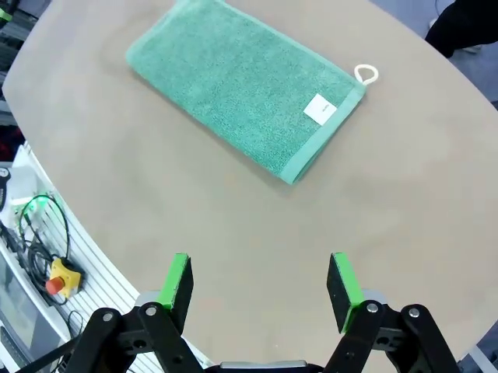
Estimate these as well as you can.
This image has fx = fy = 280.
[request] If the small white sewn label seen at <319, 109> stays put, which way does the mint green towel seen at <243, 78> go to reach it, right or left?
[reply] Right
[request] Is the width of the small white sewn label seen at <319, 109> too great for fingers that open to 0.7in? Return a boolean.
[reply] True
